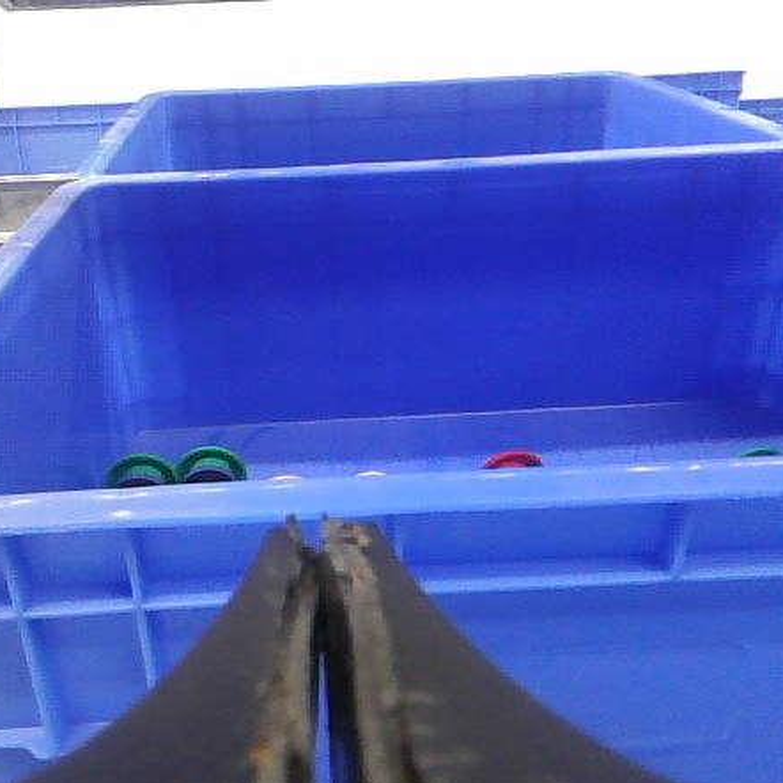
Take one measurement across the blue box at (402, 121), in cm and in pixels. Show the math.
True size ≈ 42.8 cm
Endpoints: (107, 135), (723, 107)
Size in the image = √((723 − 107)² + (135 − 107)²) = 617 px
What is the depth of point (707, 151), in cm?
48.2
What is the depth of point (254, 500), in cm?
20.5
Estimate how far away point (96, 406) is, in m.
0.465
